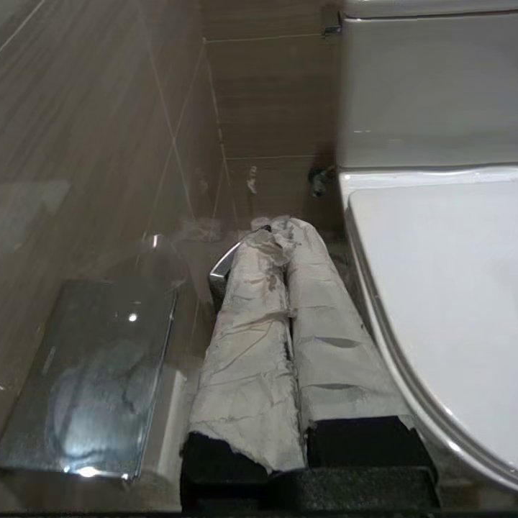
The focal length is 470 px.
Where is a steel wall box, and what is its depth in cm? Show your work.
Location: (89, 374)
Edge pixels: (63, 473), (107, 279)
Apparent size = sqrt((107 - 63)^2 + (473 - 279)^2) = 199 px
True size: about 16.1 cm
Distance from the camera = focal length * true size / apparent size = 470 * 16.1 / 199 = 38.0 cm
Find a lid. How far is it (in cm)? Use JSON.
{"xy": [506, 317], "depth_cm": 62.2}
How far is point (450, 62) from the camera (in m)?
0.719
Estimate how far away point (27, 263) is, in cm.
35.9
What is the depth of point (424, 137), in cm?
82.3
